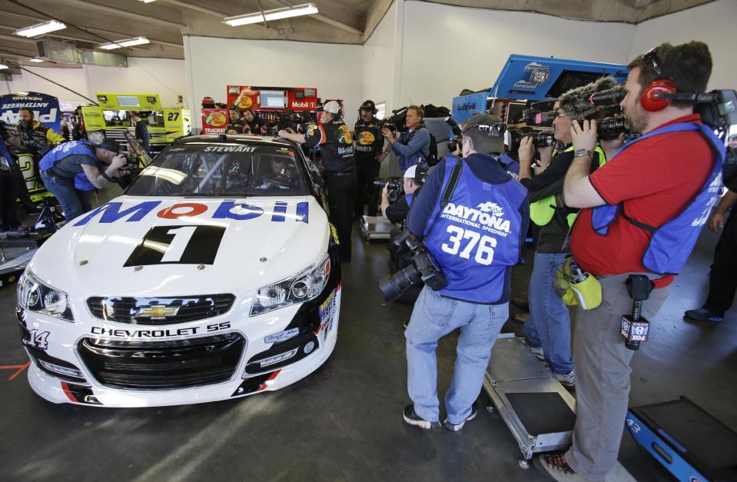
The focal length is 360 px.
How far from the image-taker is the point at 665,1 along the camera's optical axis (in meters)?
6.26

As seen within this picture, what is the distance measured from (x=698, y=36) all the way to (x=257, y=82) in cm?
967

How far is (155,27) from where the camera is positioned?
1088 cm

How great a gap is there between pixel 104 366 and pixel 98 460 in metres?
0.42

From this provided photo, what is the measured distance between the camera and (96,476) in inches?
60.6

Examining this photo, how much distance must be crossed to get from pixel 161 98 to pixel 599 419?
56.7ft

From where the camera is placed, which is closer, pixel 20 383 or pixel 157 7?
pixel 20 383

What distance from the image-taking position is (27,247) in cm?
379

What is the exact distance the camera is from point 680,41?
237 inches

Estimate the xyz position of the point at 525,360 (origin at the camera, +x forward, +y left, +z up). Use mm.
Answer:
(2246, -986, -754)

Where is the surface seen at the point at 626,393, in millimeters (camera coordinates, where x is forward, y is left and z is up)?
(1405, -1016, -598)

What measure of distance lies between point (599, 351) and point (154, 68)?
1756cm

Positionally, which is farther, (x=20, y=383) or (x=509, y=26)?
(x=509, y=26)

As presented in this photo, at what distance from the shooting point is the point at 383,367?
7.67 ft

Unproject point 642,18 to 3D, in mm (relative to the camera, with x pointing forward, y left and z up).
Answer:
(6859, -5252, 4264)

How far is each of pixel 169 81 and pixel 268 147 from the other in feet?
47.6

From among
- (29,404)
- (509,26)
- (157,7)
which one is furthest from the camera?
(157,7)

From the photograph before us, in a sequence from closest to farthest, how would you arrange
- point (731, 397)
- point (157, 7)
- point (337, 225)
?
point (731, 397) → point (337, 225) → point (157, 7)

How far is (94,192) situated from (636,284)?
7673 mm

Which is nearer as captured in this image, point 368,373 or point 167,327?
point 167,327

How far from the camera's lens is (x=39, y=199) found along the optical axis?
17.9 feet

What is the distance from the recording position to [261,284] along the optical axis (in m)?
1.75

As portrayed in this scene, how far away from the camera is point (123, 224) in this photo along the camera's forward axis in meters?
2.13
